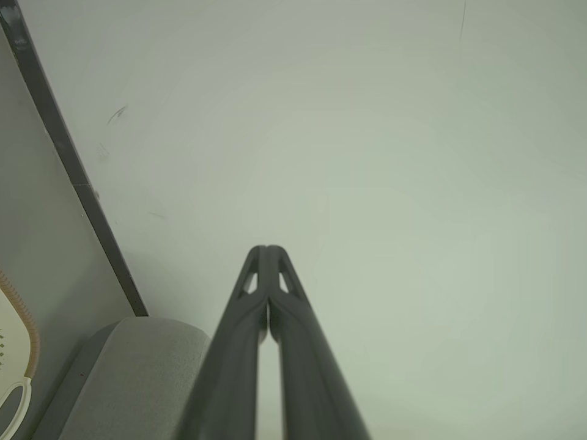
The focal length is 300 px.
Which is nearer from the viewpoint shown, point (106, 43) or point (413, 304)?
point (106, 43)

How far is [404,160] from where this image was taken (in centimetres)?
41.3

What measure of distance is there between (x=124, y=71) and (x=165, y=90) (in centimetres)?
6.3

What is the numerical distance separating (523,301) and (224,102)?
23.95 inches

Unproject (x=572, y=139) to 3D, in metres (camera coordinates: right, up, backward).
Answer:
(0.374, 0.108, -0.409)

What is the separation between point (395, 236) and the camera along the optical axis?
1.512 ft

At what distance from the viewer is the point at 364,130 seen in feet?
1.330

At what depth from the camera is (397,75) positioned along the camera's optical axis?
37.2cm

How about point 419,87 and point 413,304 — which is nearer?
point 419,87

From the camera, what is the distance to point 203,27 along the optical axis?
1.195 feet

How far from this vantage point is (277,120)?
409 millimetres

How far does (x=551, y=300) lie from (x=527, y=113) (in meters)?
0.360

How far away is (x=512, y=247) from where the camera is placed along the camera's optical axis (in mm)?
487

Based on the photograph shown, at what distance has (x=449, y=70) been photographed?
0.364 meters

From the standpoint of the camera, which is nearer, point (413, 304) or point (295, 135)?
point (295, 135)

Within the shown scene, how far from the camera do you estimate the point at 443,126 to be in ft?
1.288

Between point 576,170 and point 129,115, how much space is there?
2.130ft

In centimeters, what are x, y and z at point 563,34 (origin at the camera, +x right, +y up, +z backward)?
(32.3, 22.3, -36.3)

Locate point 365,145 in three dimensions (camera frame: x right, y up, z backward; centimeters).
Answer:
(9.6, 10.0, -41.1)

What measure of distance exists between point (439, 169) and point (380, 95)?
12.8cm

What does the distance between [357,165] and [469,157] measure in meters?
0.149
